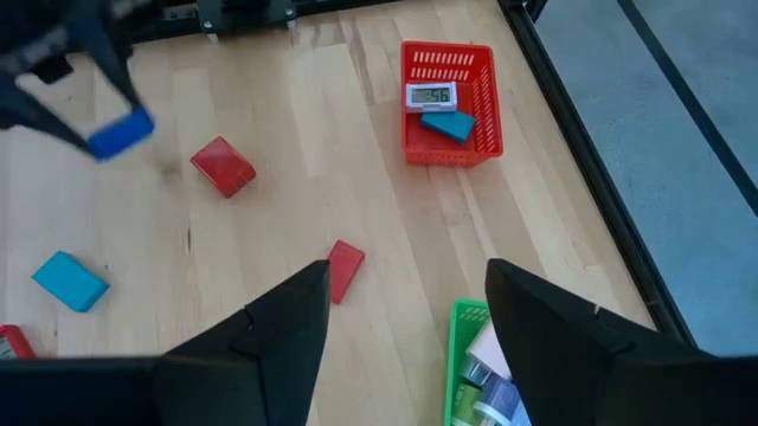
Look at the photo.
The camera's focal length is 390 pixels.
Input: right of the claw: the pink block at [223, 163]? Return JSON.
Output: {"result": false}
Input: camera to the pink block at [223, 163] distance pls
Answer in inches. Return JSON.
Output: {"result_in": 17.0}
